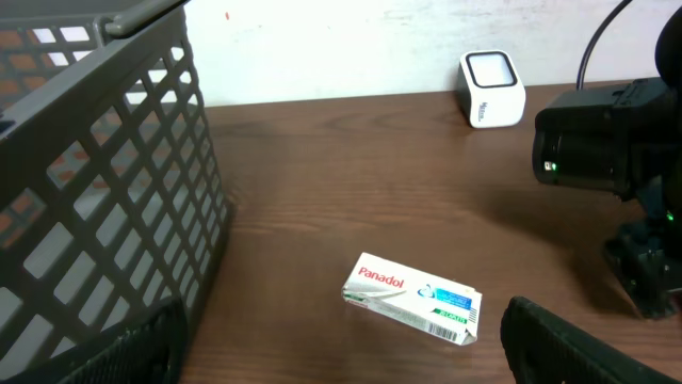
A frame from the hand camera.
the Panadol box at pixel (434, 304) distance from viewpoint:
327 mm
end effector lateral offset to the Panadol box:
Right: 85 mm
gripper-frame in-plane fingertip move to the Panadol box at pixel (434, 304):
Right: 85 mm, then down: 167 mm
